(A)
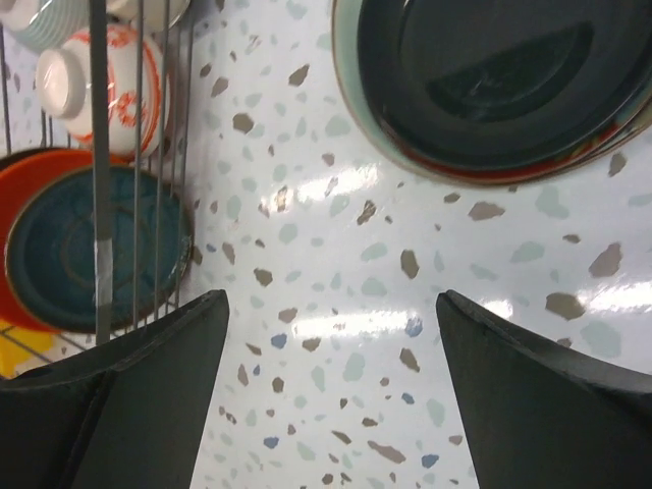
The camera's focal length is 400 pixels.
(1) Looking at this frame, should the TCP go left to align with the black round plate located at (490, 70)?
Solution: No.
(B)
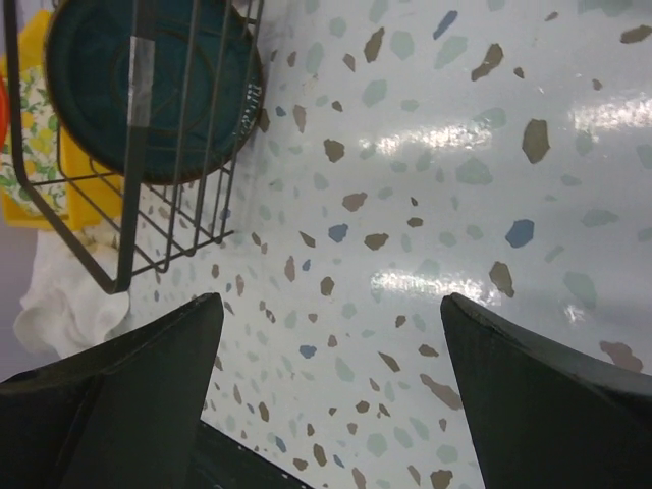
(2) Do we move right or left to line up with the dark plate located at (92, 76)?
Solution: Left.
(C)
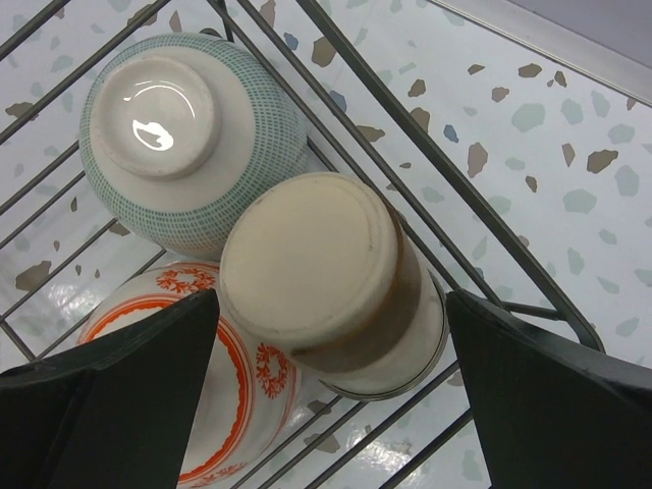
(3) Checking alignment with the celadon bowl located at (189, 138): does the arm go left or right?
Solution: Left.
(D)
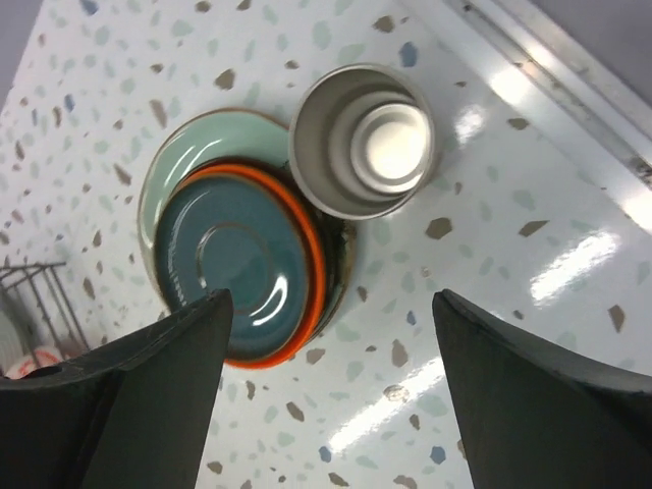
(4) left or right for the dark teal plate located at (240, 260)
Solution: Left.
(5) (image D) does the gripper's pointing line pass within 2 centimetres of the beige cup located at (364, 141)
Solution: No.
